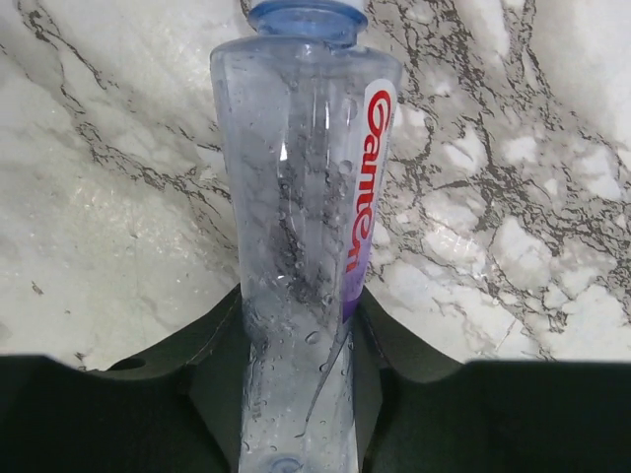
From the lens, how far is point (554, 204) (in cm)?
17.1

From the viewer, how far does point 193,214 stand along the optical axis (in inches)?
6.01

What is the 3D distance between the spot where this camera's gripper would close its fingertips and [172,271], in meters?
0.055

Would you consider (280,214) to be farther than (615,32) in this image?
No

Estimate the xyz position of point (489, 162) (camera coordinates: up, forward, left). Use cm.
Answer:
(3.3, 16.2, -7.2)

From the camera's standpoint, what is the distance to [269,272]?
10.7 cm

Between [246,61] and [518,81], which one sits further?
[518,81]

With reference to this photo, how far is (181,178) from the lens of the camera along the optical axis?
0.487 feet

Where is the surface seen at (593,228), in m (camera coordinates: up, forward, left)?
(0.006, 0.177, -0.127)

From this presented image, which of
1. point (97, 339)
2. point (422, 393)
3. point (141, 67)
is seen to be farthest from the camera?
point (97, 339)

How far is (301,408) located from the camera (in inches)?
4.87

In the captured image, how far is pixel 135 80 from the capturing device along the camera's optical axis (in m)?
0.137

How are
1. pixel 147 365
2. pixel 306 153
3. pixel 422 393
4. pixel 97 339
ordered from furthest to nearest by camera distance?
1. pixel 97 339
2. pixel 306 153
3. pixel 147 365
4. pixel 422 393

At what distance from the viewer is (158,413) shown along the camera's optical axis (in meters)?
0.059

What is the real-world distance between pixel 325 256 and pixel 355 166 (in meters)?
0.026

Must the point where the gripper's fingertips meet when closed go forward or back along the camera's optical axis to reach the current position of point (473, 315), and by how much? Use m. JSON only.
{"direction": "forward", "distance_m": 0.032}

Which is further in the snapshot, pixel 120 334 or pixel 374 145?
pixel 120 334

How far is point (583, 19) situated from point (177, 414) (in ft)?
0.634

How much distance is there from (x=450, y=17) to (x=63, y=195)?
0.528 ft

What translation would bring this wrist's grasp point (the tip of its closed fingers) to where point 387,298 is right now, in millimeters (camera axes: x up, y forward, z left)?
(-7, 24, -38)

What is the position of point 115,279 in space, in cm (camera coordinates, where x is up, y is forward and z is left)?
(-1.5, 15.6, 8.3)

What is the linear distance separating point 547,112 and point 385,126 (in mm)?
102

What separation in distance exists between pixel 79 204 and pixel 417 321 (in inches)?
5.91

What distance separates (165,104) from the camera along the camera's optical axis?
14.1 cm

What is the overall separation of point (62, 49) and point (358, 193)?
11.7cm

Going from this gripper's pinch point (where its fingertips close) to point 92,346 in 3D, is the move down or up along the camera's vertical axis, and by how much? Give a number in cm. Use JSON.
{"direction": "down", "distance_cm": 2.6}

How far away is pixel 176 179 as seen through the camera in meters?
0.148
